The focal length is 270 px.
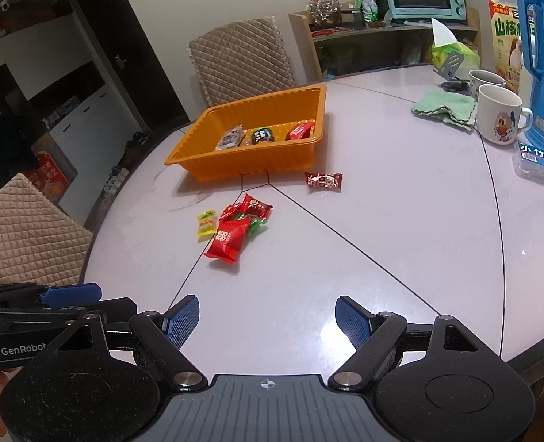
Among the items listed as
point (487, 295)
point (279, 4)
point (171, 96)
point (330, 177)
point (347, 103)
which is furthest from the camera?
point (171, 96)

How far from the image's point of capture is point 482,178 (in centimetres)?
30.7

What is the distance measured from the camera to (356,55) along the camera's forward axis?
4.199 feet

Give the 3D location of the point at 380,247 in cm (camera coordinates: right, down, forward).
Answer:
(12.5, 3.0, 29.5)

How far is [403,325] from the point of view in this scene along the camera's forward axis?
0.266 ft

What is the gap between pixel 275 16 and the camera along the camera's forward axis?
114.3cm

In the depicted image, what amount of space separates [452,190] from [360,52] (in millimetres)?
1344

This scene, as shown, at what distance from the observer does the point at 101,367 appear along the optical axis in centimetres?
5.1

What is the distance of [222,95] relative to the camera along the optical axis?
4.029 feet

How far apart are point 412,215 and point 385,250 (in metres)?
0.065

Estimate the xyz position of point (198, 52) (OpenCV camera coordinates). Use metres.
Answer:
(-0.339, -0.798, 1.077)

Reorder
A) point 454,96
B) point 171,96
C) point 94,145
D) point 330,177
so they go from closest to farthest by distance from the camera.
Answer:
point 330,177, point 454,96, point 94,145, point 171,96

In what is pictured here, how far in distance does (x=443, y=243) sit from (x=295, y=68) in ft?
4.654

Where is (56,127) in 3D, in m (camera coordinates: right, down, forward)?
(-1.864, -0.848, 1.717)

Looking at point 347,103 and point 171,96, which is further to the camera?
point 171,96

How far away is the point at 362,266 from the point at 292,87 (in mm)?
1146

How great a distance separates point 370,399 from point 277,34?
1.329 m

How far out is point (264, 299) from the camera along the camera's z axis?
0.975 feet

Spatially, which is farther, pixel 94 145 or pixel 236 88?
pixel 94 145

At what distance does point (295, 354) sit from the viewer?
0.244 m

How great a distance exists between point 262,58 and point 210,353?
1242 millimetres

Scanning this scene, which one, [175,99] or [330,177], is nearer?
[330,177]

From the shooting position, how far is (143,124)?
9.885 feet
